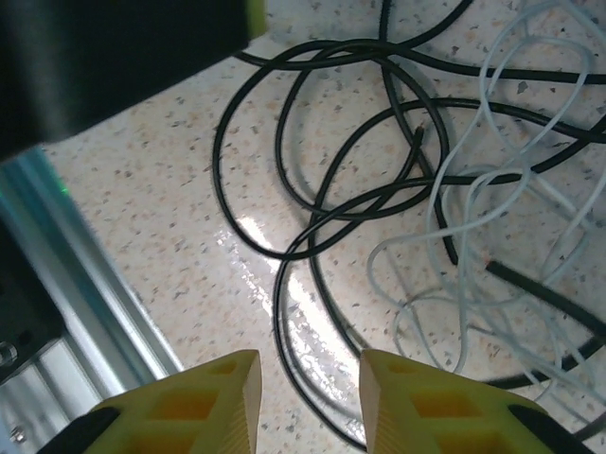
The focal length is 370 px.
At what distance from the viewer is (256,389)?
8.6cm

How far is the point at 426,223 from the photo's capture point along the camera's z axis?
0.144 meters

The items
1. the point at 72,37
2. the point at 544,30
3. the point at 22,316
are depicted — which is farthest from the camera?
the point at 22,316

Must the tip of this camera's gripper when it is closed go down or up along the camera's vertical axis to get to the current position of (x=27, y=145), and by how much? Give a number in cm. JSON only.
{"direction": "up", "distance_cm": 4.5}

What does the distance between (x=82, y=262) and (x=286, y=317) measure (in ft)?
0.375

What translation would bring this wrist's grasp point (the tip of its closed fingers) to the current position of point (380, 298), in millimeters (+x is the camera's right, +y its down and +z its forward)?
(30, -6, 61)

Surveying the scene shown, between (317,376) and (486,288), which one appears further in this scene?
(317,376)

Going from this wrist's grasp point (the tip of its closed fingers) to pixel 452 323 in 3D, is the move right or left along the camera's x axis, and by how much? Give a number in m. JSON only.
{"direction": "right", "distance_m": 0.057}

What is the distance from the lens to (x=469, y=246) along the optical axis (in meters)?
0.143

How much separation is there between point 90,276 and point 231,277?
0.082m

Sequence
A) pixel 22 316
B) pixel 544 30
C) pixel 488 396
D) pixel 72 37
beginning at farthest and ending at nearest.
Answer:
pixel 22 316 → pixel 544 30 → pixel 488 396 → pixel 72 37

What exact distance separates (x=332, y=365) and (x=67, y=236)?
0.152 m

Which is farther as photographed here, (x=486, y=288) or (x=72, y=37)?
(x=486, y=288)

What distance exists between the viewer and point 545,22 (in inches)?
5.07

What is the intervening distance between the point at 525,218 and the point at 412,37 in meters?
0.081

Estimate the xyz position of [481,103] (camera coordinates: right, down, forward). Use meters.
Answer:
(0.065, -0.046, 0.134)

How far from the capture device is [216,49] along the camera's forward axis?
58mm

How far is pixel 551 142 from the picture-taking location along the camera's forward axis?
0.433 feet

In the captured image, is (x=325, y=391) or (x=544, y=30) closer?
(x=544, y=30)

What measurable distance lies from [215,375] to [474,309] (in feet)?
0.358

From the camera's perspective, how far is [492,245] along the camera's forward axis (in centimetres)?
14.0

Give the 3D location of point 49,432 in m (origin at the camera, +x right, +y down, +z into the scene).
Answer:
(-0.147, 0.117, 0.212)

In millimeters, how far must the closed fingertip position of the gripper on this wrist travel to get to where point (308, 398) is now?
81

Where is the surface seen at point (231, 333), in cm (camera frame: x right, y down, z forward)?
(-3.4, 4.8, 17.4)

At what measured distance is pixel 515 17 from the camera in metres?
0.131

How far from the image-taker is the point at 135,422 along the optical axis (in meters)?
0.060

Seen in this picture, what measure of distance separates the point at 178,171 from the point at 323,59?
0.276ft
